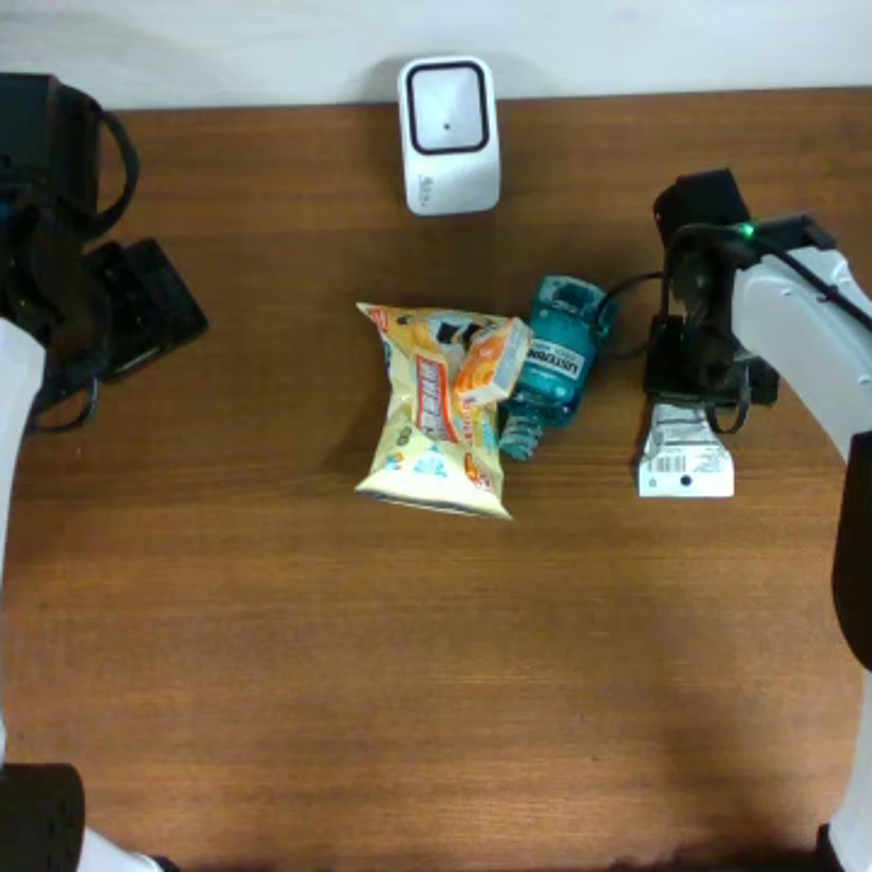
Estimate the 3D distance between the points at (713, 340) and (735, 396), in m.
0.10
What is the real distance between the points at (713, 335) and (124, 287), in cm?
38.7
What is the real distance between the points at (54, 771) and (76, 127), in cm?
30.1
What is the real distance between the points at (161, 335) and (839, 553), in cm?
38.7
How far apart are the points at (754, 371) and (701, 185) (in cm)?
16.2
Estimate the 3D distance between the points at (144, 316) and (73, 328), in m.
0.09
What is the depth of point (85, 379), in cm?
62.1
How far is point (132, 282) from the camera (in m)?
0.63
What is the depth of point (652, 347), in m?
0.87
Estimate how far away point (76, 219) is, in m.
0.55
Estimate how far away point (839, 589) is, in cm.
57.4
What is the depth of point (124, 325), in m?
0.63
